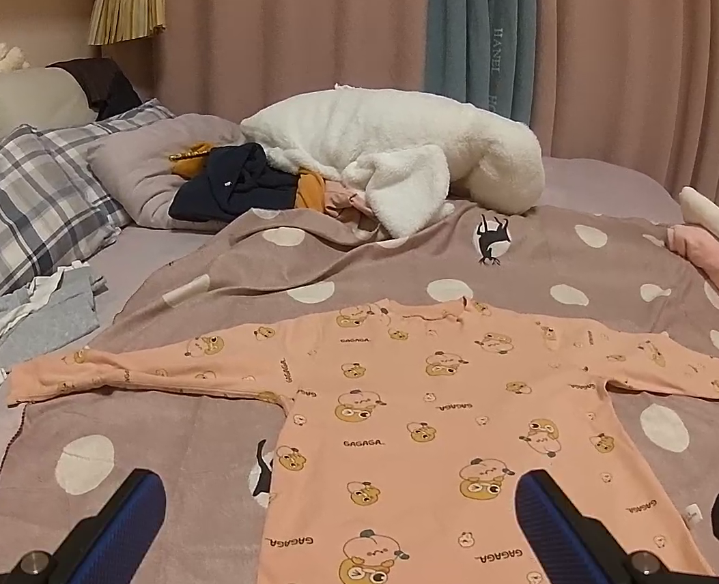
The spot at (130, 363) is how far from the camera? [inches] Return JSON. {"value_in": 15.5}
As seen in the photo, which lies farther from the camera: the spot at (395, 451) or the spot at (495, 370)? Return JSON. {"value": "spot at (495, 370)"}
How far into the scene is the spot at (39, 559), counting from the camera? [inches] Return JSON. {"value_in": 2.1}
For this image, determine the depth of the spot at (166, 345). [inches] Return JSON. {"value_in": 17.8}
Where along the depth axis is the spot at (74, 441), counting from the camera? [inches] Return JSON. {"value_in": 12.3}
What distance separates the spot at (563, 285) from the camera? [inches] Return JSON. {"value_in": 24.2}
